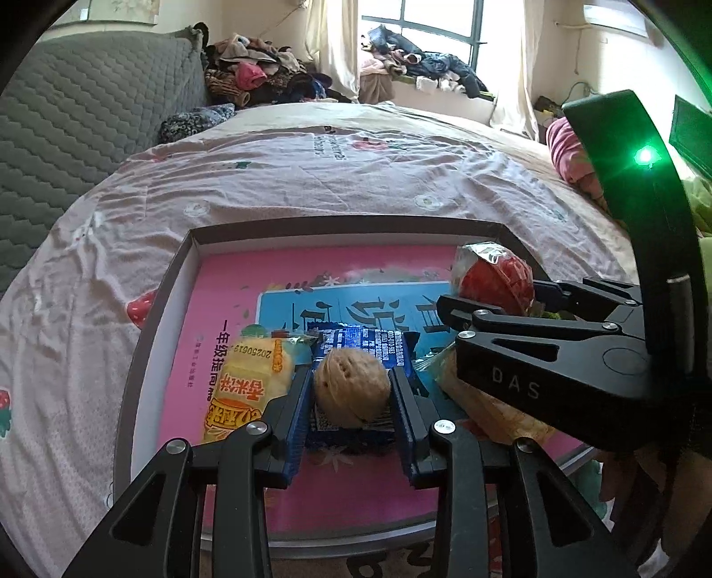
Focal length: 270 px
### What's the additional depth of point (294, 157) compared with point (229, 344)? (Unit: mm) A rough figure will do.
About 244 millimetres.

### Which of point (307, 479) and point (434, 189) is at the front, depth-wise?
Point (307, 479).

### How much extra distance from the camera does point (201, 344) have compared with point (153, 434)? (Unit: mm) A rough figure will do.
About 53 millimetres.

